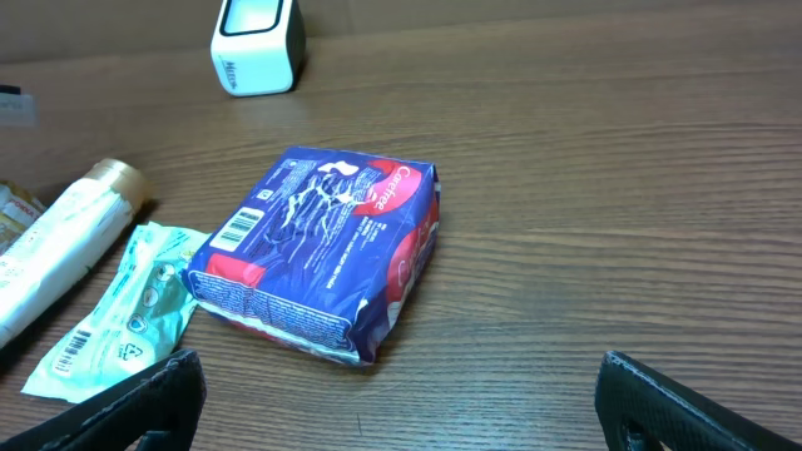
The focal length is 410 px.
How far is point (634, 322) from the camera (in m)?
0.231
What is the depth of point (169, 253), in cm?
26.8
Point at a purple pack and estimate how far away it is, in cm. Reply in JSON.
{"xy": [305, 269], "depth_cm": 21.5}
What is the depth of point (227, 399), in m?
0.232
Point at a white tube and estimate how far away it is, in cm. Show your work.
Pixel: (57, 251)
Edge pixels: (34, 224), (84, 275)
Apparent span = sqrt((84 - 34)^2 + (275 - 224)^2) = 71 px
True span ≈ 5.1 cm
Distance from the camera = focal length * true span / apparent span = 410 * 5.1 / 71 = 29.5 cm
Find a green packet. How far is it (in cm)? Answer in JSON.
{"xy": [127, 336], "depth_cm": 23.2}
